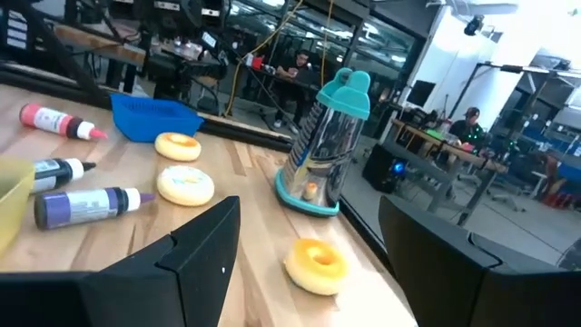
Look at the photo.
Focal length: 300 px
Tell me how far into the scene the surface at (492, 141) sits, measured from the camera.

Close to 130.2 inches.

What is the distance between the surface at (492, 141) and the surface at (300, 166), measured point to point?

Close to 142.4 inches.

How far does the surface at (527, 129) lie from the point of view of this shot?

Its depth is about 155.9 inches.

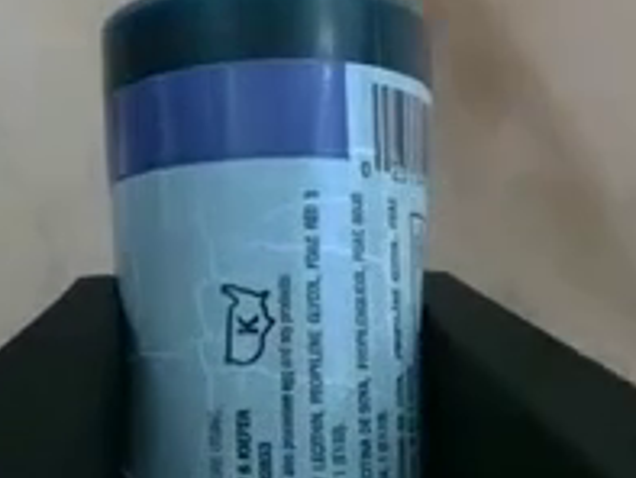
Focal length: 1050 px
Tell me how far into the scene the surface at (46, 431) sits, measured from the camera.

Close to 2.8 inches.

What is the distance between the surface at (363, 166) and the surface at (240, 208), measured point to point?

Close to 0.5 inches.

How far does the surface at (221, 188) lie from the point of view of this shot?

Its depth is about 3.6 inches.

